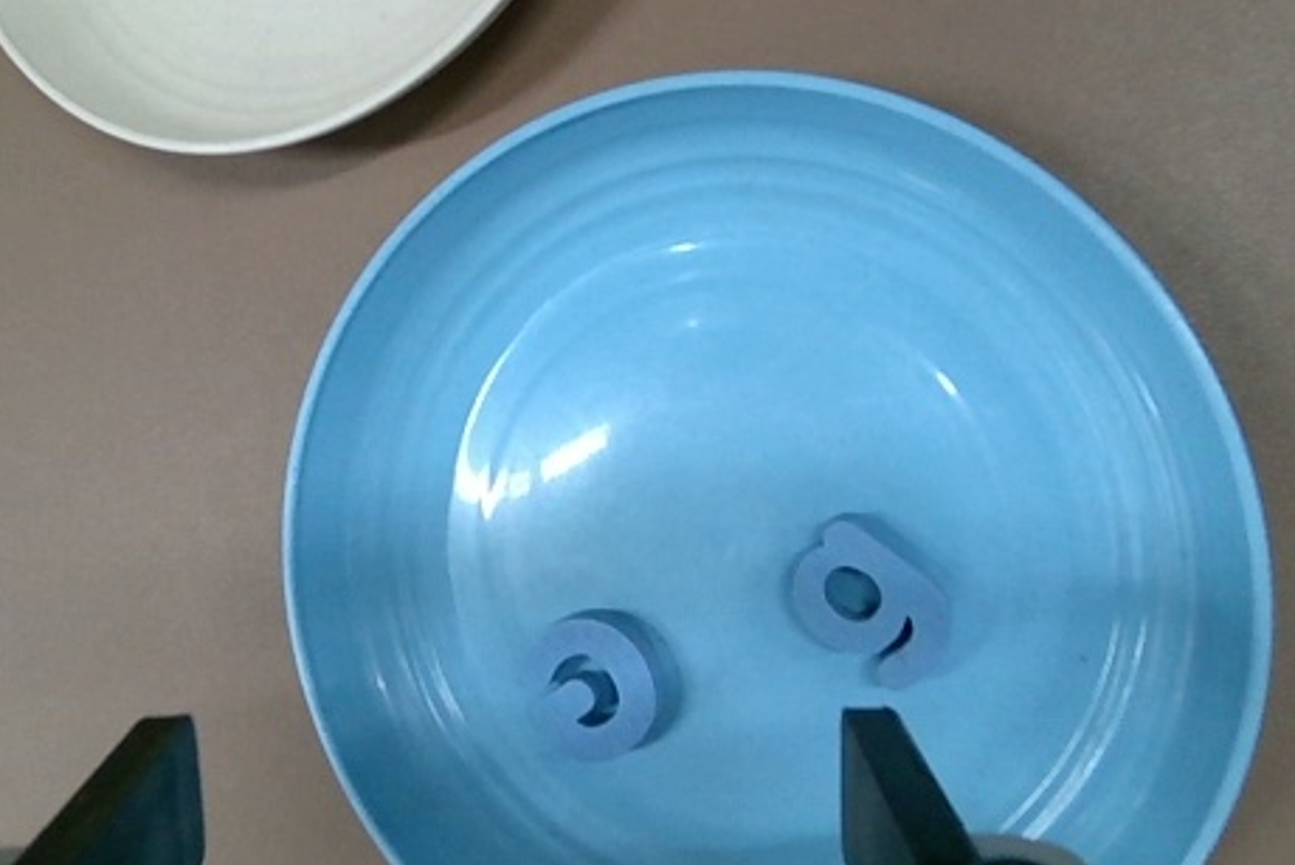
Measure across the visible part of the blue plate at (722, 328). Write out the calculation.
Actual size ≈ 19.5 cm
Edge pixels: (293, 636), (1236, 427)
Apparent size = √((1236 - 293)² + (636 - 427)²) = 966 px
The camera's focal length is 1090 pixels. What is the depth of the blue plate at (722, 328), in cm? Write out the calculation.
Distance = focal length × actual size / apparent size = 1090 × 19.5 / 966 = 22.0 cm
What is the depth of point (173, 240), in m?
0.292
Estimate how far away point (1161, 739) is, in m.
0.193
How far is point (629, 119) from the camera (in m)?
0.223
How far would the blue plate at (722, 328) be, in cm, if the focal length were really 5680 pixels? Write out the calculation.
Distance = focal length × actual size / apparent size = 5680 × 19.5 / 966 = 114.7 cm
